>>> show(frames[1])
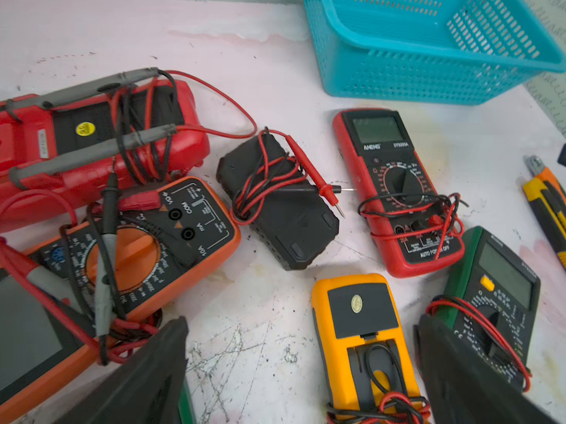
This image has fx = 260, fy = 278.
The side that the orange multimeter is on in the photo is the right.
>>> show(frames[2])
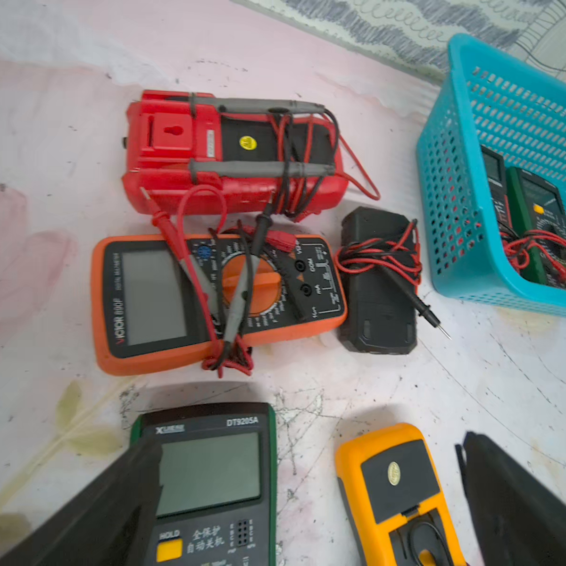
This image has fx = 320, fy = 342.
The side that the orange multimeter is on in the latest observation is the right.
